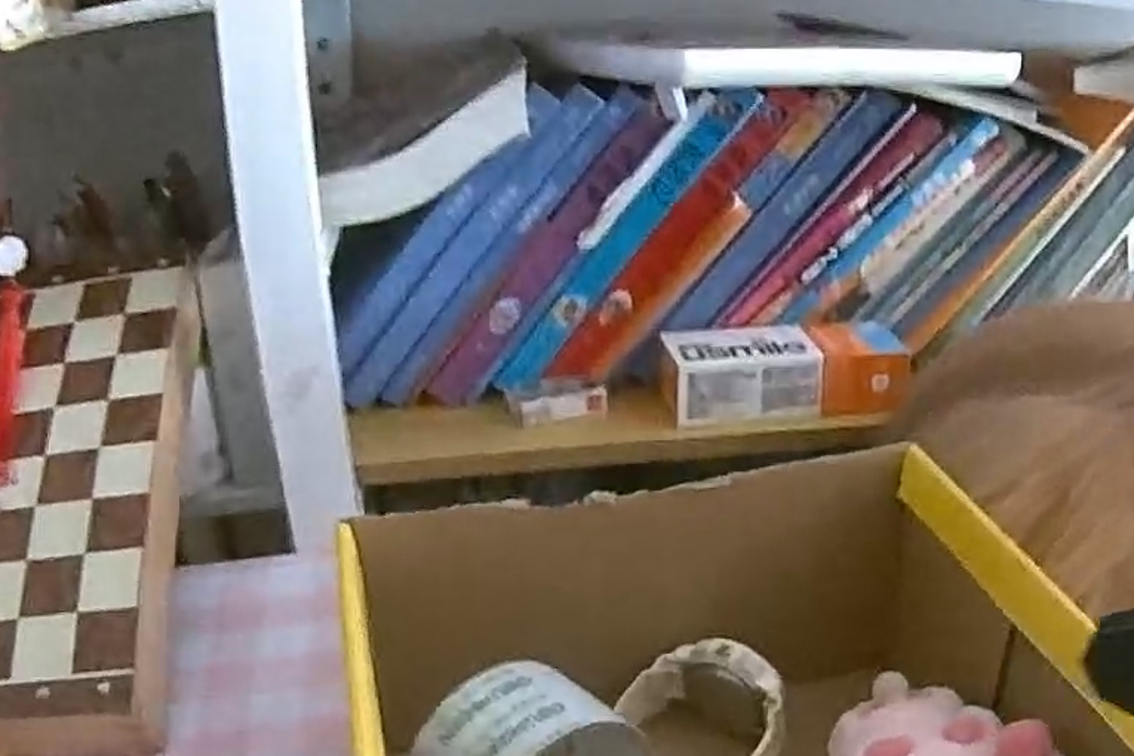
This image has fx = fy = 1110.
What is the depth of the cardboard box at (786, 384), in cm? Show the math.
Physical span ≈ 5.6 cm
Endpoints: (784, 326), (788, 417)
Span in the image = √((788 − 784)² + (417 − 326)²) = 91 px
Depth = focal length × physical span ÷ span in the image = 1110 × 5.6 ÷ 91 = 68.3 cm
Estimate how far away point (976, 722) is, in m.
0.370
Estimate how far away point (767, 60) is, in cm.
48.6
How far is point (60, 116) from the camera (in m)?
0.686
